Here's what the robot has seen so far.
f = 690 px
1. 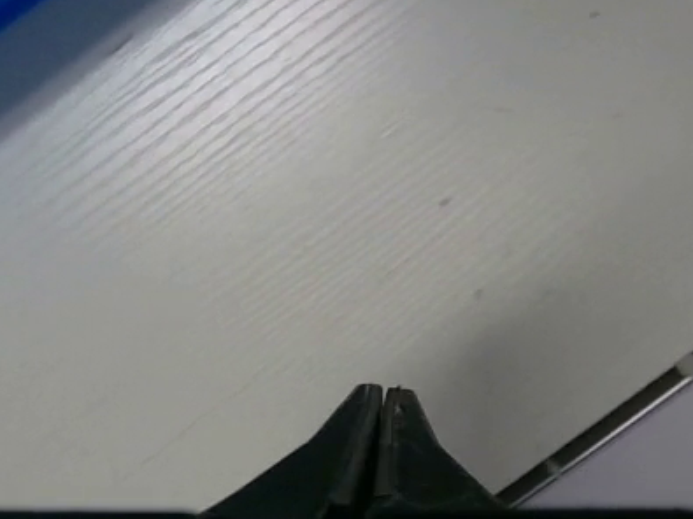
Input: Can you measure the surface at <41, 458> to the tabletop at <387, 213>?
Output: Approximately 158 millimeters.
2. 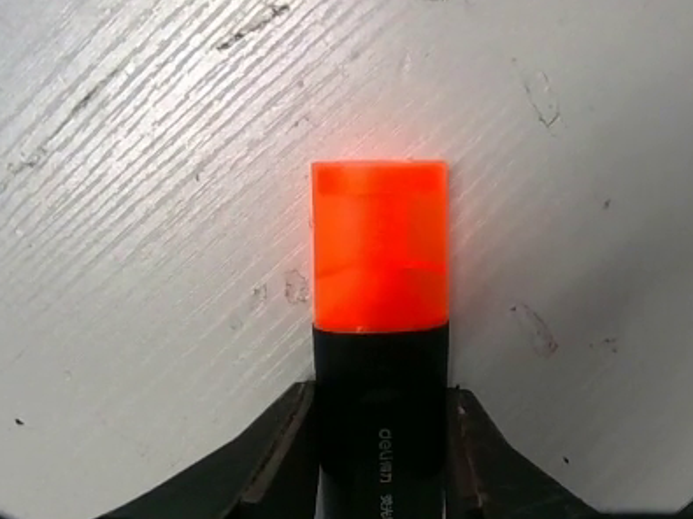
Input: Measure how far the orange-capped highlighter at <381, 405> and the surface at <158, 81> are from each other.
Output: Best guess: 77 millimeters.
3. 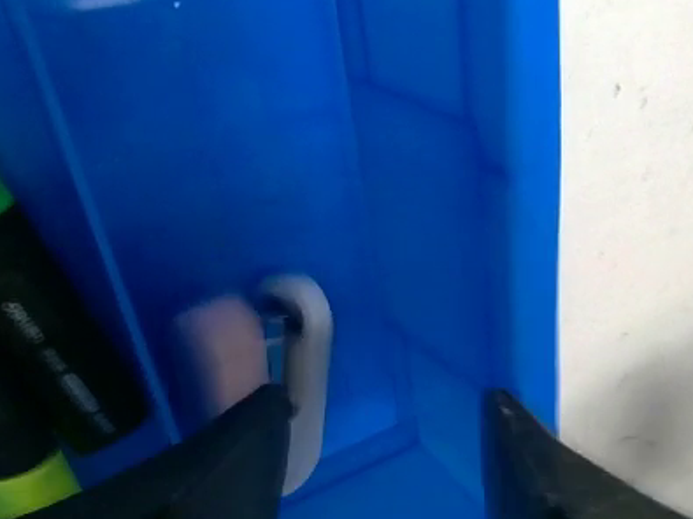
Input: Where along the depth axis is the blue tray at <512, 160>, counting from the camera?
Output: The camera is 143 millimeters from the blue tray at <512, 160>.
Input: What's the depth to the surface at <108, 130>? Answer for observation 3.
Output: I'd say 183 millimeters.
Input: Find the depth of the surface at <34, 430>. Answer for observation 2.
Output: Roughly 153 millimeters.
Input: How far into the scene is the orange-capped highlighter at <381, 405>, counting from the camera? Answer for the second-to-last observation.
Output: About 132 millimeters from the camera.
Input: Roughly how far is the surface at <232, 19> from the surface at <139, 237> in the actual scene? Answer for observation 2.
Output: I get 47 millimeters.
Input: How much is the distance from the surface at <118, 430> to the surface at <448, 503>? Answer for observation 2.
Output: About 73 millimeters.
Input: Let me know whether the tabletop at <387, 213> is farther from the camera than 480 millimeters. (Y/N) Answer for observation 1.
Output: N
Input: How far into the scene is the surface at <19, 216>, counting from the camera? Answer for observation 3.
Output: It's roughly 171 millimeters from the lens.
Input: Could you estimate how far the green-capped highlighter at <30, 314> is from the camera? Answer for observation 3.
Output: The camera is 169 millimeters from the green-capped highlighter at <30, 314>.
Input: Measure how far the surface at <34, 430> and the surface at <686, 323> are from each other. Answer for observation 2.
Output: Around 145 millimeters.
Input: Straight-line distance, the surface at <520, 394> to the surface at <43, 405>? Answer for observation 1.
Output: ~176 millimeters
